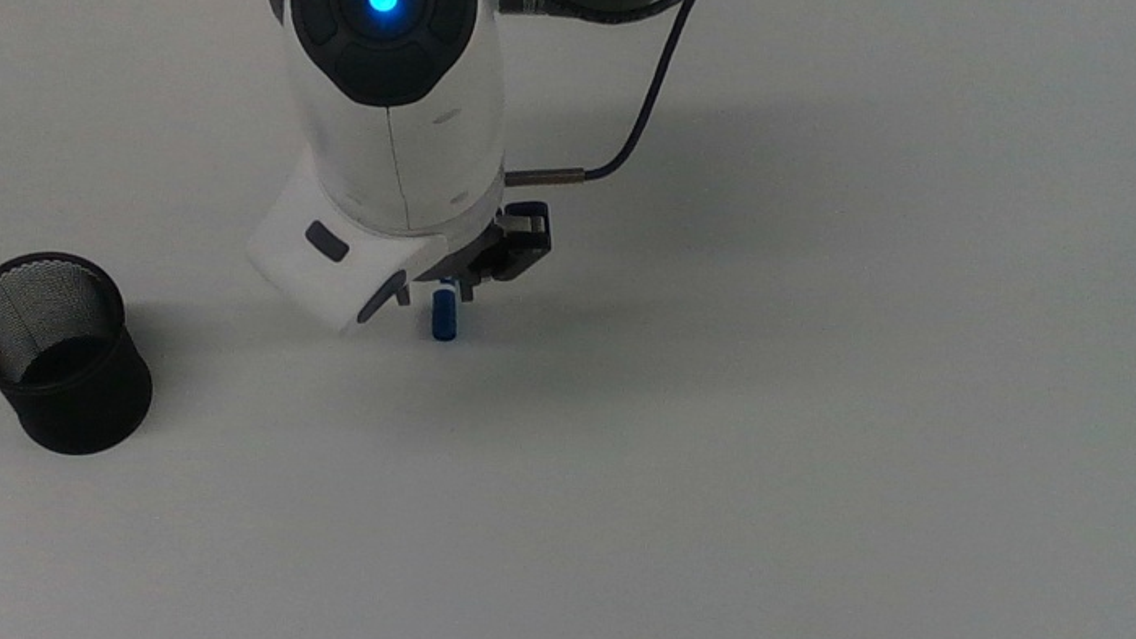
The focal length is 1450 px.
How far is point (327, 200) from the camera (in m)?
0.667
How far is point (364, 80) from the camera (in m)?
0.528
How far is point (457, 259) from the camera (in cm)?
72.5
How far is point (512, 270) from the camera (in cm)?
81.7
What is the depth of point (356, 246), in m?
0.655
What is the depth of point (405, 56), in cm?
52.6
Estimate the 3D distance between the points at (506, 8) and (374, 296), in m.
0.140
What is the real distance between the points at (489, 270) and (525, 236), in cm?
5.3
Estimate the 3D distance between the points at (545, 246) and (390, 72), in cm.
26.4
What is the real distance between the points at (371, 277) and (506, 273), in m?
0.179
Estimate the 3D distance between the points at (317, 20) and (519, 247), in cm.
28.0
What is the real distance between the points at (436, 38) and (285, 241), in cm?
16.7
